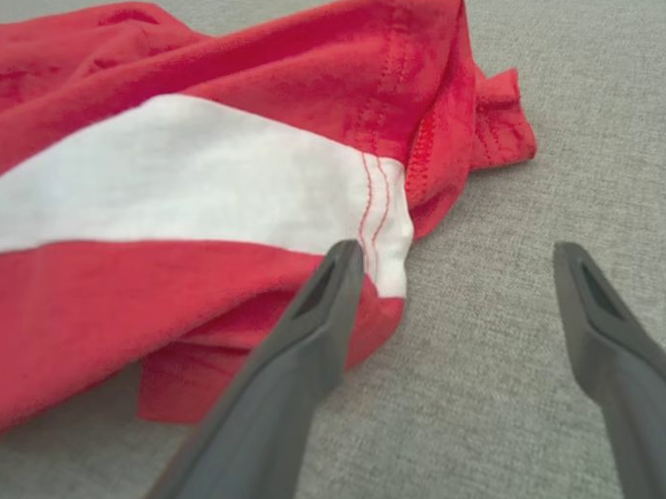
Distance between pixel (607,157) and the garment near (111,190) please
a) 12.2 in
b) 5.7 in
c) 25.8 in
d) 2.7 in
b
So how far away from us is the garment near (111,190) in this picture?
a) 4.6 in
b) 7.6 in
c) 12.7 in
a
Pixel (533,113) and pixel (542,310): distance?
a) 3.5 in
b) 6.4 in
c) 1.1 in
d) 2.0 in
a
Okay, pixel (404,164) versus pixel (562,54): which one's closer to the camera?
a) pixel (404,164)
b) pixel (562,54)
a
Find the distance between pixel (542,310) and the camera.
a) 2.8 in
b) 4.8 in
b
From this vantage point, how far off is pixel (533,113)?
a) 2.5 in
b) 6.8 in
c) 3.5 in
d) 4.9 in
b
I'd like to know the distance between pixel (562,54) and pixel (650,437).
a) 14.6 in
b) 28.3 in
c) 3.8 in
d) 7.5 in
d
